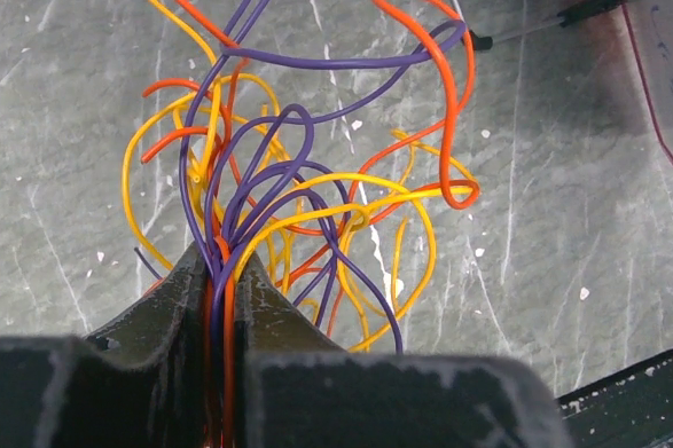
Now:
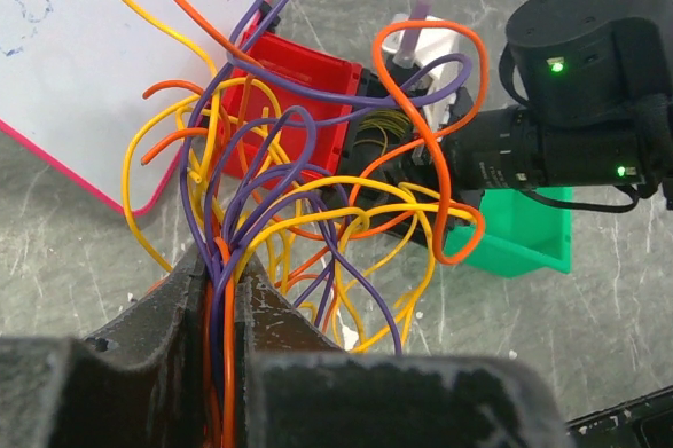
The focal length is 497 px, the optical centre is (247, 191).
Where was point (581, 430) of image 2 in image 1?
[648, 371]
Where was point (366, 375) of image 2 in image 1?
on the gripper
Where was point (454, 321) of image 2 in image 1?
[521, 257]
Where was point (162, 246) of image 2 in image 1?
[139, 183]
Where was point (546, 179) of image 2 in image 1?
moved
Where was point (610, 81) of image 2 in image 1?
moved
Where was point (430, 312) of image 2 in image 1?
[493, 247]
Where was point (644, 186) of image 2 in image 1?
moved
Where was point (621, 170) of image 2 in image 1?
moved
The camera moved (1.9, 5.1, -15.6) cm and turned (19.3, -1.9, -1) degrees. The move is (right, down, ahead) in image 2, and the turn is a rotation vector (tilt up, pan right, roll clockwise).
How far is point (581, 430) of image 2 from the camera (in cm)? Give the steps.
Same point in image 1: (648, 371)
Lens distortion: small
Without the rotation = (648, 371) rotated by (-19.3, 1.9, 1) degrees = (764, 617)
Parallax in y = 617 - 430 = 187 px
Pixels from centre = 617 - 191 = 426 px
Depth = (focal length * move down - pixels from centre * move ahead) / parallax = (497 * 5.1 - 426 * (-15.6)) / 187 = (2534.7 - (-6645.6)) / 187 = 9180.3 / 187 = 49.1 cm
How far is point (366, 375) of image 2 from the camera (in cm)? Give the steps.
Same point in image 1: it moves with the camera, so can't triangulate
Estimated depth ≈ 3.3 cm
